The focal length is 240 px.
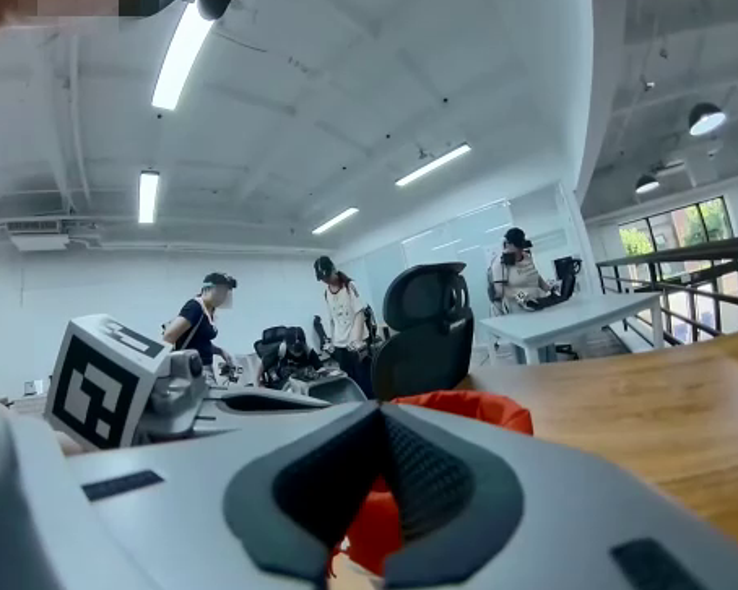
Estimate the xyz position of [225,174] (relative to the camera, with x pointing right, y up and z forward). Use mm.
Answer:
(-2395, 1960, 3516)

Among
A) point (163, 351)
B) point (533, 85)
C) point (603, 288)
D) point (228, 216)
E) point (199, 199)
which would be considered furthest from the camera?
point (228, 216)

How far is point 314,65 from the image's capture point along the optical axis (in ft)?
6.725

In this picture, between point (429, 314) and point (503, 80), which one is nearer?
point (429, 314)

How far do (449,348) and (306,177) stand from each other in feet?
14.410

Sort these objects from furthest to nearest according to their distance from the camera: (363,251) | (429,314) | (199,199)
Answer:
(363,251), (199,199), (429,314)

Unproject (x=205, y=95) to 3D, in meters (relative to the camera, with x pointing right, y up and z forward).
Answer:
(-1.886, 2.231, 2.019)

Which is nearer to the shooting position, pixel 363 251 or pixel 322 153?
pixel 322 153

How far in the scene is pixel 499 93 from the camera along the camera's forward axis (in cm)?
253.3

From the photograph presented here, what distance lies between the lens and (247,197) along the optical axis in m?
4.352

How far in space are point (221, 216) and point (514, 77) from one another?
5.421 meters

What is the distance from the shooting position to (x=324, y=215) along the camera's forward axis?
18.405ft

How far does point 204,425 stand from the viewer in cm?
13.0

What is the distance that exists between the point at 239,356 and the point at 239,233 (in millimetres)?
2426

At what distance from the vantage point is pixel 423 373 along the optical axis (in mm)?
636

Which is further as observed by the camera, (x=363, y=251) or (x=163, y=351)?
(x=363, y=251)

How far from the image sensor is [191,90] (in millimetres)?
1883

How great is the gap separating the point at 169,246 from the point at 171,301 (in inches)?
38.15

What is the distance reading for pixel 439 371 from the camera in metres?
0.709

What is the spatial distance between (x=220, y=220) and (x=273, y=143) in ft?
6.756

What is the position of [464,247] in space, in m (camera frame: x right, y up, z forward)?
(1.638, 0.814, 4.009)

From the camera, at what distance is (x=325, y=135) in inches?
126.45

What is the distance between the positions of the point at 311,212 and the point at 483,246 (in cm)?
373.5
